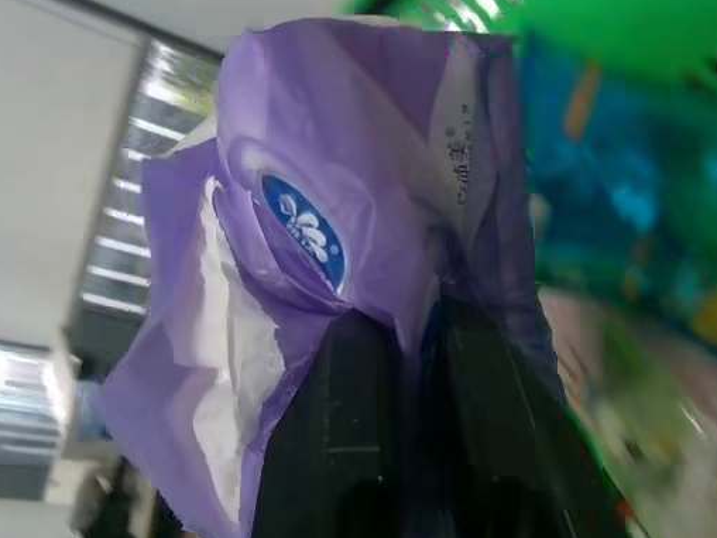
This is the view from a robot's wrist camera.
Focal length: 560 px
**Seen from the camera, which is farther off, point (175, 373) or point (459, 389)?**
Point (175, 373).

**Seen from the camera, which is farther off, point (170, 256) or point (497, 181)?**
Point (170, 256).

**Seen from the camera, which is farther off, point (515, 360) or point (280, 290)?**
Point (280, 290).

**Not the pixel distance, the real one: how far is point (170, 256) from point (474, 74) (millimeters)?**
87 mm.

